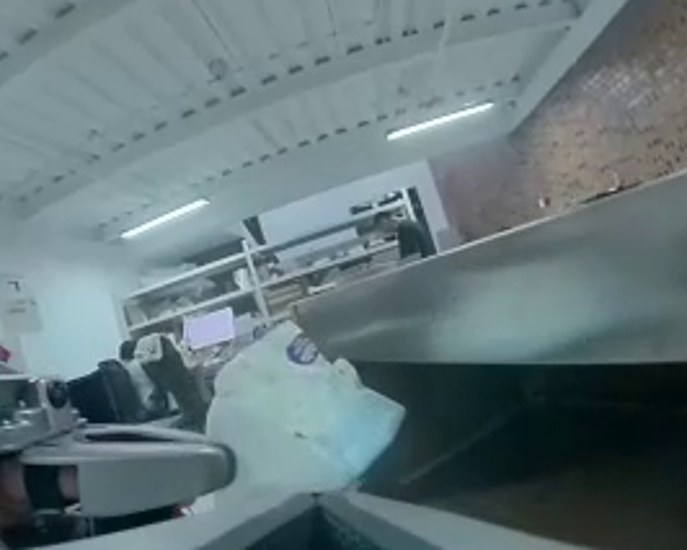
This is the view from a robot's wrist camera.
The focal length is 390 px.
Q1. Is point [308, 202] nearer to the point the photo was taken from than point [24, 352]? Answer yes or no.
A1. No

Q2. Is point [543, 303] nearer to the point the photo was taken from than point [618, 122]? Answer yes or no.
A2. Yes

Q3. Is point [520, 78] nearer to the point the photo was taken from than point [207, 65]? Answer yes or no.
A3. No

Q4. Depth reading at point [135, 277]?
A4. I'd estimate 426 cm.

